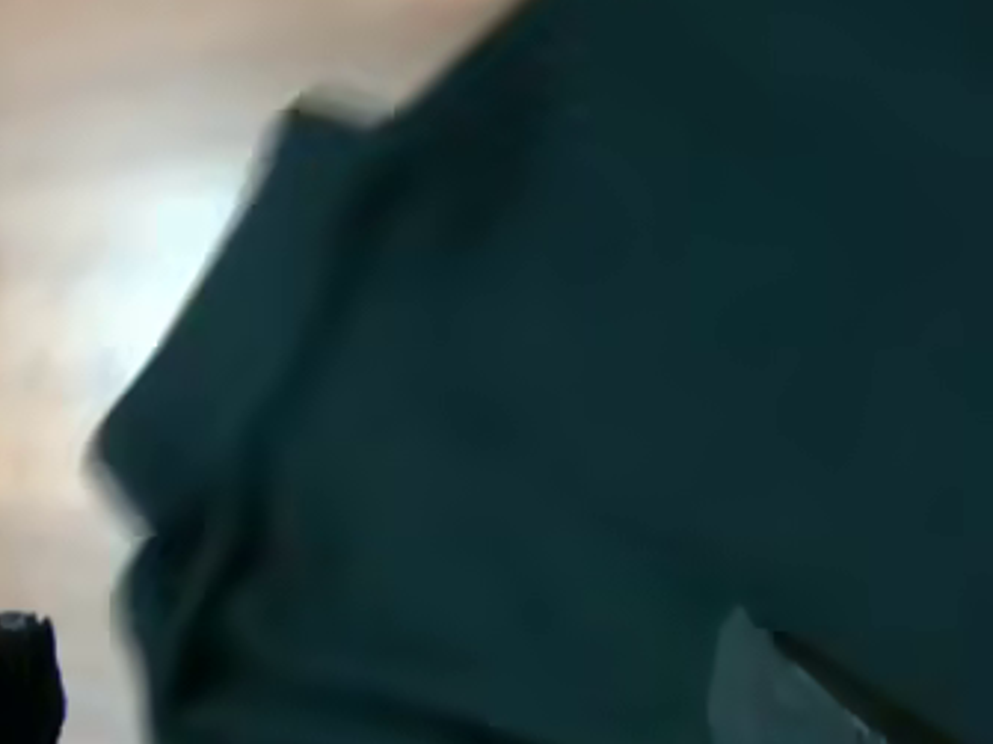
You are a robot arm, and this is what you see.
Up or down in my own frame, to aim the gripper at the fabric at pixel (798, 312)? Shift down.
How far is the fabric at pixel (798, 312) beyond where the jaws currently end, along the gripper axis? 18.0cm forward.
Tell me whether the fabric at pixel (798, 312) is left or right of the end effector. That's right.
